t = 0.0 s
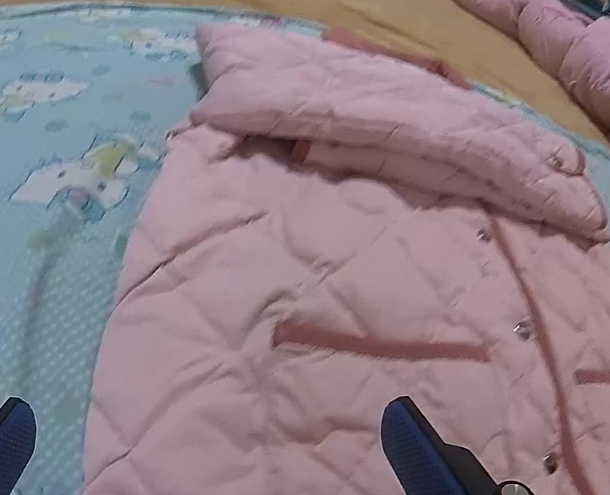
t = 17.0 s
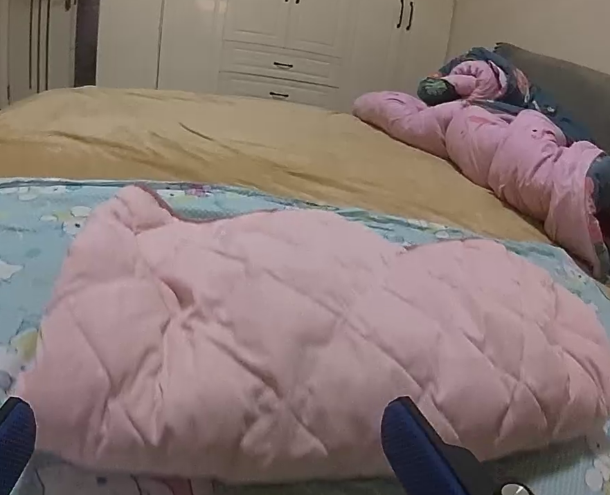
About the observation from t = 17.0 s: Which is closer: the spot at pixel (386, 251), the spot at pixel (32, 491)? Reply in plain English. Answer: Comparing the spot at pixel (386, 251) and the spot at pixel (32, 491), the smaller distance from the camera belongs to the spot at pixel (32, 491).
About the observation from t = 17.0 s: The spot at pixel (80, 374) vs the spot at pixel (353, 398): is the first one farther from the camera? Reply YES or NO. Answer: NO
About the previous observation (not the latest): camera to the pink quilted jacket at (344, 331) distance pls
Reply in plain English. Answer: The distance from the camera to the pink quilted jacket at (344, 331) is 232mm.
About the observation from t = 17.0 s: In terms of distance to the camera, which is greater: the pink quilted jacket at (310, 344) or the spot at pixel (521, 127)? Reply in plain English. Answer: Out of the pink quilted jacket at (310, 344) and the spot at pixel (521, 127), the one further from the camera is the spot at pixel (521, 127).
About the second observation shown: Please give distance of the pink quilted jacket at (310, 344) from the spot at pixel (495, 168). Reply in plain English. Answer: Straight-line distance, the pink quilted jacket at (310, 344) to the spot at pixel (495, 168): 1130mm.
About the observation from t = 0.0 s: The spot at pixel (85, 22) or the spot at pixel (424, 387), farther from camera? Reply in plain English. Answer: Of the pair the spot at pixel (85, 22) and the spot at pixel (424, 387), the one farther out is the spot at pixel (85, 22).
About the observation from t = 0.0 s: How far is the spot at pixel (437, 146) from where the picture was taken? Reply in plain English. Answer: Seen from the camera, the spot at pixel (437, 146) lies at a depth of 337mm.
